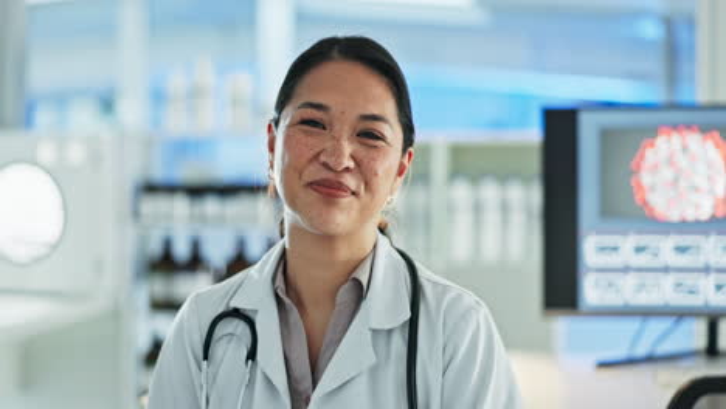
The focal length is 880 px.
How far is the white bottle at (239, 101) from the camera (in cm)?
331.2
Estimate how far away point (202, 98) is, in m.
3.35
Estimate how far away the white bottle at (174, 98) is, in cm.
337.5
